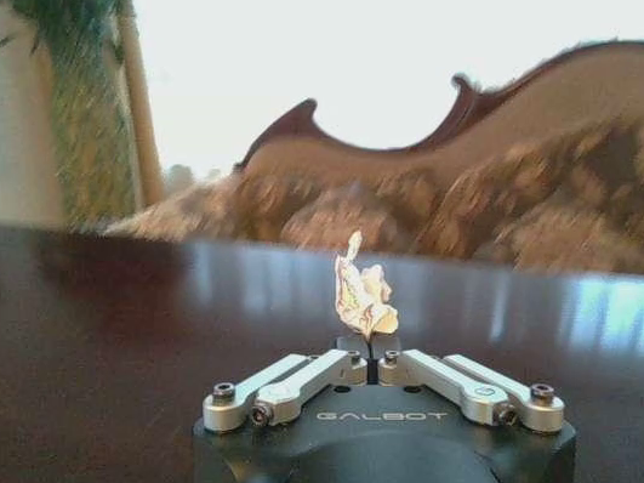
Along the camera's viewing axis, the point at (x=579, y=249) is 121 centimeters out.
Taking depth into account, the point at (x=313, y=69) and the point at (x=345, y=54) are 14 centimeters apart.
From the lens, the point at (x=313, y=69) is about 186 centimeters away.
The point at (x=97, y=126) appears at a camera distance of 200 centimeters.
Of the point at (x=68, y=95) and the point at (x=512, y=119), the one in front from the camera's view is the point at (x=512, y=119).
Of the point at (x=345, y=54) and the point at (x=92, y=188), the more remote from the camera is the point at (x=92, y=188).
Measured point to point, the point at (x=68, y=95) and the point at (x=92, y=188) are 39 centimeters apart.
